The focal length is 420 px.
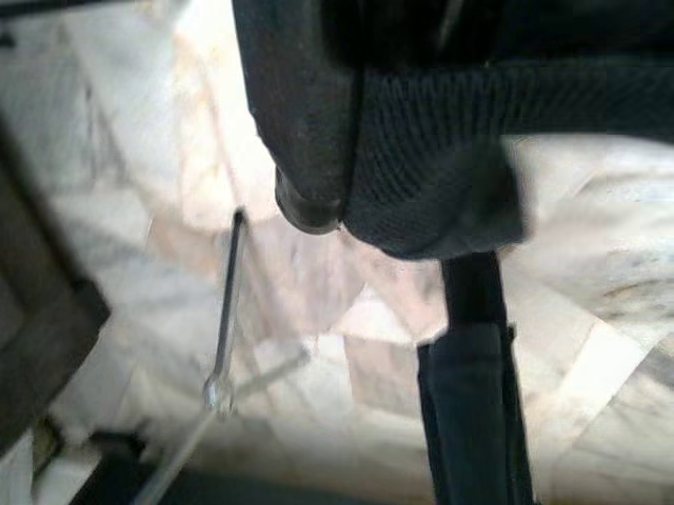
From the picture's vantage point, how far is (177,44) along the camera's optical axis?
745 millimetres

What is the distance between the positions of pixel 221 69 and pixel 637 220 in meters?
0.761

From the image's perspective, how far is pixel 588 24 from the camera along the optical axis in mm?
78

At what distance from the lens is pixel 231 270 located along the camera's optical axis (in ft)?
2.763

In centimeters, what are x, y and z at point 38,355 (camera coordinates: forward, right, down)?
(94.0, -67.6, 22.5)

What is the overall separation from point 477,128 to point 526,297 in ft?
2.771

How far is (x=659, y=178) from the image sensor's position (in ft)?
2.197

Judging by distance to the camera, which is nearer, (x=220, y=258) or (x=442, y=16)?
(x=442, y=16)

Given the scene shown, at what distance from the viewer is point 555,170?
2.307 feet

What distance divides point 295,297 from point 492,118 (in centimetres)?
93.6

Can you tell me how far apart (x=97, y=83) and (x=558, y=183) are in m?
0.886

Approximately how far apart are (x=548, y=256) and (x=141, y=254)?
91.7 cm

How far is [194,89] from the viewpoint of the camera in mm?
782

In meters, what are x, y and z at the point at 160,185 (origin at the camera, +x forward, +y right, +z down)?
(0.920, -0.389, -0.152)

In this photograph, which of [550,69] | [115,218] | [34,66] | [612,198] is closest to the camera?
[550,69]

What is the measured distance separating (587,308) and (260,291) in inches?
27.47

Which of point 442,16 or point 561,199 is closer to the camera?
point 442,16

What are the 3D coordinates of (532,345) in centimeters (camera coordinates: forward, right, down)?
(89.5, 41.0, 19.2)

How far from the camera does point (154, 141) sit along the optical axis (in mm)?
865

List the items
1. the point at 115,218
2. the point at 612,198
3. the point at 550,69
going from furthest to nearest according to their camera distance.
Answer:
the point at 115,218, the point at 612,198, the point at 550,69

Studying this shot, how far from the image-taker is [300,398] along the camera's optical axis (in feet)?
3.937

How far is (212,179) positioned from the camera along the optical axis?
0.878 metres

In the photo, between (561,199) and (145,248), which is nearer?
(561,199)
